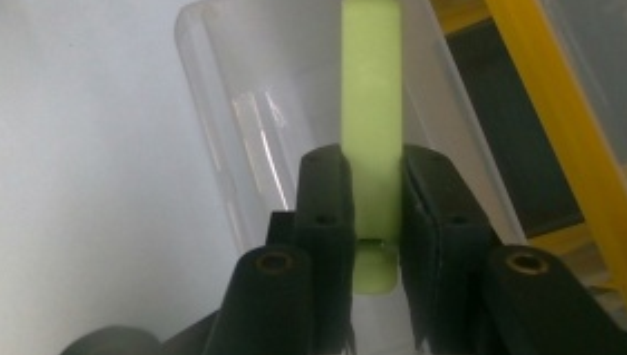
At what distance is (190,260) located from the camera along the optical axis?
24.5 cm

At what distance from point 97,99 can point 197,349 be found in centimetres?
22.7

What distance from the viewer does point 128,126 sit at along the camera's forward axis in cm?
25.6

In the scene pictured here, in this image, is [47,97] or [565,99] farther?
[47,97]

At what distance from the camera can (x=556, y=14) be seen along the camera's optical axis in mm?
121

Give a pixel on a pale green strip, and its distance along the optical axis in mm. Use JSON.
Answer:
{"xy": [371, 128], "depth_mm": 85}

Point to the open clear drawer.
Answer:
(302,99)

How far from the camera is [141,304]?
24.5 cm

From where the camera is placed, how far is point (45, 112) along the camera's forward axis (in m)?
0.260

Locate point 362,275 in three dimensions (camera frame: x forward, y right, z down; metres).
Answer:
(0.092, 0.009, 0.018)

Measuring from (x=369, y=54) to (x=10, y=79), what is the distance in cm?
25.3

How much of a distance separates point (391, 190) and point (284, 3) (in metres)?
0.102

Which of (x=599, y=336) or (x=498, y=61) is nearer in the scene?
(x=599, y=336)

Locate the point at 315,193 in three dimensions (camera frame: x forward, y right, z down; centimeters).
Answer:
(8.1, 0.0, 0.3)

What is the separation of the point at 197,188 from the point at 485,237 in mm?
196

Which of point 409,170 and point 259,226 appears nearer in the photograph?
point 409,170

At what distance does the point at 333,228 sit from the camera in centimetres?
7.3

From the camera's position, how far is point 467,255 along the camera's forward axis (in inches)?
2.86

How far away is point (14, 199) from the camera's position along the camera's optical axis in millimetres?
256
